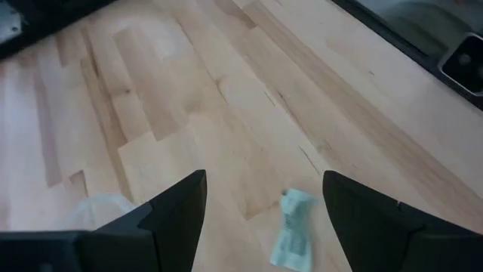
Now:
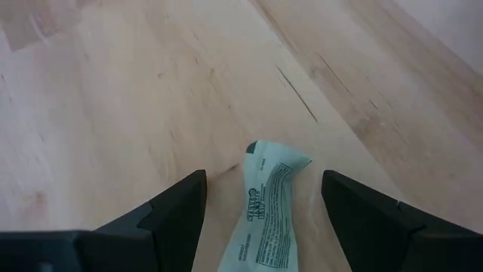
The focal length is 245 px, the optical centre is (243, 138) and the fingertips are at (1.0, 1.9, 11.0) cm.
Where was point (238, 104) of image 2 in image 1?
[278, 168]
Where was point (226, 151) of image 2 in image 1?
[271, 194]
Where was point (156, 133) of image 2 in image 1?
[235, 184]
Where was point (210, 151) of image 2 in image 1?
[263, 193]
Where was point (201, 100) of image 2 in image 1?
[257, 166]
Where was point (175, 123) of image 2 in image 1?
[244, 179]
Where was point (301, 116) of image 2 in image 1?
[312, 174]
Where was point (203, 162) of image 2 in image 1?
[260, 200]
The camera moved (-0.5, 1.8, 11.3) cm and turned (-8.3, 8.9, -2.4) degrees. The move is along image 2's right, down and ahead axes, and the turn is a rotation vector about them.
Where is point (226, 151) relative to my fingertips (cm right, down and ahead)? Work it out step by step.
Same point in image 1: (271, 194)
Lens distortion: small
Without the rotation = (271, 194) rotated by (8.3, -8.9, 2.4) degrees = (231, 158)
Parallax in y = 158 - 151 = 7 px, too small to triangulate
Depth by eye ≈ 12.6 cm
Right of the camera = (x - centre x) × depth / focal length = (226 - 243) × 12.6 / 245 = -0.9 cm
Down from the camera = (y - centre y) × depth / focal length = (151 - 138) × 12.6 / 245 = 0.7 cm
Offset = (right, down, depth) - fingertips = (-0.9, 0.7, 12.6) - (1.0, 1.9, 11.0) = (-1.9, -1.2, 1.6) cm
If I closed now, would that point be between the fingertips? no
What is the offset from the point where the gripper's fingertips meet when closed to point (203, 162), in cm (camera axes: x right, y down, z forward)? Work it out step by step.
Same point in image 1: (260, 200)
Lens distortion: small, but the parallax is too slight for a reliable depth
Depth by eye ≈ 12.4 cm
Right of the camera = (x - centre x) × depth / focal length = (203 - 243) × 12.4 / 245 = -2.0 cm
Down from the camera = (y - centre y) × depth / focal length = (162 - 138) × 12.4 / 245 = 1.2 cm
Offset = (right, down, depth) - fingertips = (-2.0, 1.2, 12.4) - (1.0, 1.9, 11.0) = (-3.0, -0.7, 1.4) cm
If I closed now, would that point be between the fingertips? no
